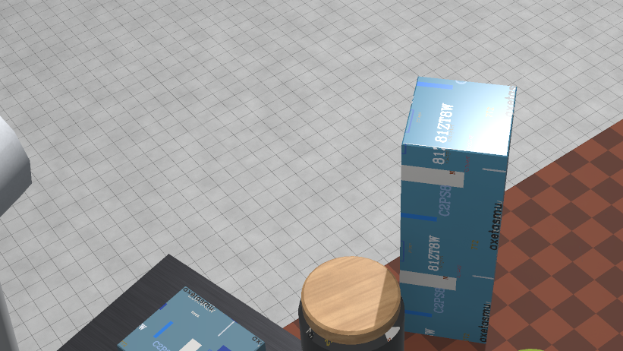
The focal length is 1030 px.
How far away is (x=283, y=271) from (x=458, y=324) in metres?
1.135

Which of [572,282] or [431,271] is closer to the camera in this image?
[431,271]

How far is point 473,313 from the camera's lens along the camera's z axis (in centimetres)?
80.9

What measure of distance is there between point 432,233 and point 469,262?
3.9 cm

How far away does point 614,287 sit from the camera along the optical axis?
867 mm

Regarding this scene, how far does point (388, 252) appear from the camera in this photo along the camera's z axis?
1.963 metres

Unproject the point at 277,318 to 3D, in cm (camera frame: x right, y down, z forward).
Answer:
(-6.2, 25.9, 186.7)

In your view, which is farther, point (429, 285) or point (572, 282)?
point (572, 282)

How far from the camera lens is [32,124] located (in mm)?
2275

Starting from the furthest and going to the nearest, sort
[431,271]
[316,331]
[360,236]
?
[360,236], [431,271], [316,331]

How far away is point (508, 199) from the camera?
0.944 metres

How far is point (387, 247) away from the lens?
1.972 m

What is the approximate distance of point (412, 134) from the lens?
2.306 ft

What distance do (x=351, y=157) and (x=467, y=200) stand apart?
143.0cm

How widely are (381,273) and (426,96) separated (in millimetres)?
131

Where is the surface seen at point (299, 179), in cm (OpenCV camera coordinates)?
(-2.5, 0.9, 211.2)

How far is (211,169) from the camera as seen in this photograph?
7.044 feet

